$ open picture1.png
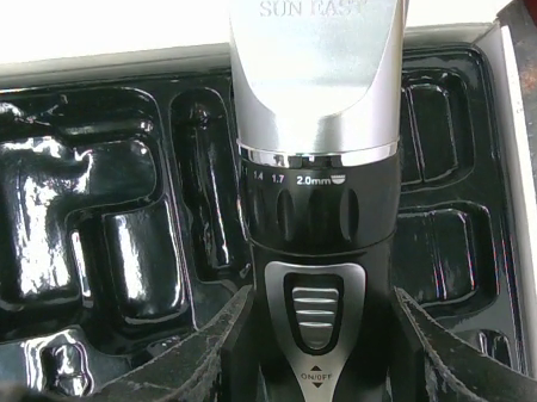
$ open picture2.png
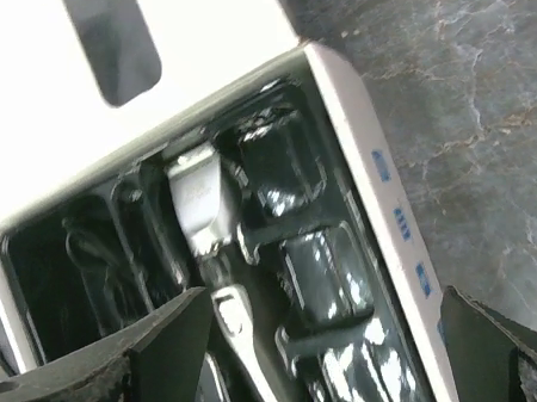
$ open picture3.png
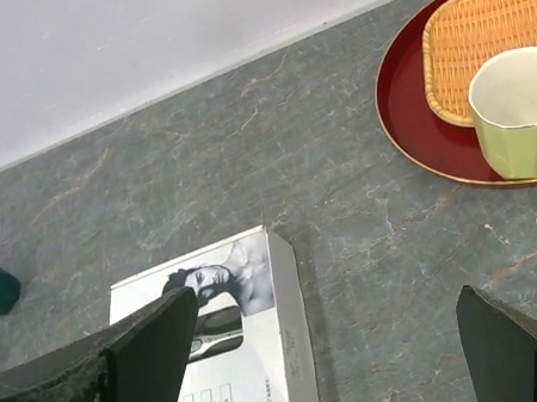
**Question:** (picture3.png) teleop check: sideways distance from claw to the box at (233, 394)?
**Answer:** 8.7 centimetres to the left

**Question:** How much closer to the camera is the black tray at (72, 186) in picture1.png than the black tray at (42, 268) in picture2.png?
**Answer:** 11.2 centimetres

